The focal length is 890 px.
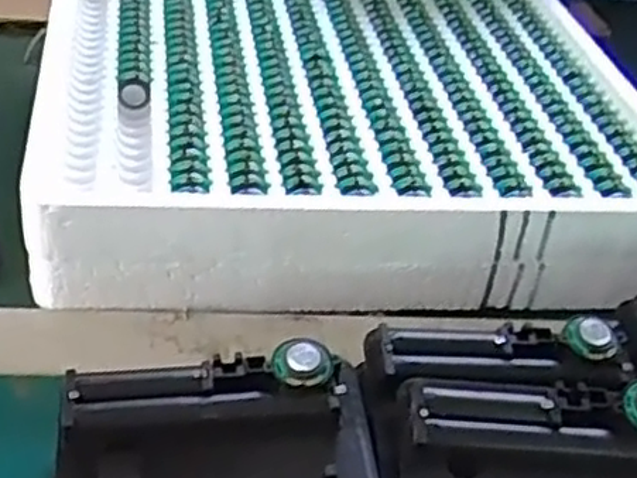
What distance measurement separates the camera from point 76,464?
11.86 inches

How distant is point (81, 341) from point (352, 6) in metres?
0.30

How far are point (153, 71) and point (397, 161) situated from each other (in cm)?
14.1

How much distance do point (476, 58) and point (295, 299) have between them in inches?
8.15

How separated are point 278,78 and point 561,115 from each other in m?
0.15

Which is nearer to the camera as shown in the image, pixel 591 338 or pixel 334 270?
pixel 591 338

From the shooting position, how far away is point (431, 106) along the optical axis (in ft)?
1.56

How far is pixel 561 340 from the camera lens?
1.167 feet

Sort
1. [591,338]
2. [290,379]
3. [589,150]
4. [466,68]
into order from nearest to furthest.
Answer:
[290,379], [591,338], [589,150], [466,68]

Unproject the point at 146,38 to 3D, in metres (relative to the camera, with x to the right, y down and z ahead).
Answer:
(-0.096, -0.112, 0.492)

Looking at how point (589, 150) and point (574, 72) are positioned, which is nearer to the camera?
point (589, 150)

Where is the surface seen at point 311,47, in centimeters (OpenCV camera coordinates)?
(-0.4, -11.0, 51.0)

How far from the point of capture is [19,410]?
1.111 feet

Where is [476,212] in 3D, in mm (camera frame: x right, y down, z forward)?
(70, -12, 394)

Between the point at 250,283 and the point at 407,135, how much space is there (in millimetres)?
115

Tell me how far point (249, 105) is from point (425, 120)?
9.2 cm

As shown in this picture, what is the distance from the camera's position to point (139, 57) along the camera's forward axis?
473 mm

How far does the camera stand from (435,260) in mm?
406

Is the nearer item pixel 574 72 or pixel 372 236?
pixel 372 236

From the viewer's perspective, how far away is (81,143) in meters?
0.43

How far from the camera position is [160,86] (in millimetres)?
455

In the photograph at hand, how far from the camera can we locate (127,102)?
17.86 inches

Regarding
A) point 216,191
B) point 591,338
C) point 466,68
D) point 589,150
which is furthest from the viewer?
point 466,68
